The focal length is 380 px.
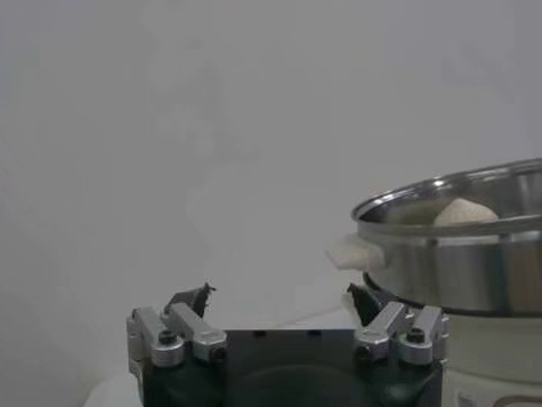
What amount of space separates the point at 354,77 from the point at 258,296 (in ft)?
1.421

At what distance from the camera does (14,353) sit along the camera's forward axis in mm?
626

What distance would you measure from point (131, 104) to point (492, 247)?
1.826ft

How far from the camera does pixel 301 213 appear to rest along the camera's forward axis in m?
0.690

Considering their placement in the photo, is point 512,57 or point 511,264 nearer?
point 511,264

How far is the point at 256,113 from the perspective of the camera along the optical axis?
0.656 meters

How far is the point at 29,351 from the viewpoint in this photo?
2.068 ft

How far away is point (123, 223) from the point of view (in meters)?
0.637

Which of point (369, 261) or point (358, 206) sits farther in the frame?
point (358, 206)

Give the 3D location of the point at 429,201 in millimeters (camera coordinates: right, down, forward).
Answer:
(205, -2, 492)

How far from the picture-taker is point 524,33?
28.04 inches

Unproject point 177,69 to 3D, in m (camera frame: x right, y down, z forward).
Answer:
(-0.158, -0.224, 0.625)

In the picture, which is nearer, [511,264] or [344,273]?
[511,264]

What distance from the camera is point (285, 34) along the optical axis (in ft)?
2.131

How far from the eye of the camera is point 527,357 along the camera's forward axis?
0.290 meters

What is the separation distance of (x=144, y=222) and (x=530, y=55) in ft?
2.564

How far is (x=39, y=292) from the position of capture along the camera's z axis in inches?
24.54

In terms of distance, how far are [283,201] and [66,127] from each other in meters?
0.385

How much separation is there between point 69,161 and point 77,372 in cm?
36.9

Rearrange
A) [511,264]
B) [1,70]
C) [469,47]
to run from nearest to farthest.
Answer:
[511,264]
[1,70]
[469,47]

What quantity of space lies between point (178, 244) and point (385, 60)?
1.619 feet

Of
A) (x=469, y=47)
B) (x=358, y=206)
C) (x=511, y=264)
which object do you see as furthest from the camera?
(x=469, y=47)

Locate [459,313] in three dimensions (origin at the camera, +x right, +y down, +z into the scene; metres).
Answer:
(0.150, 0.088, 0.302)
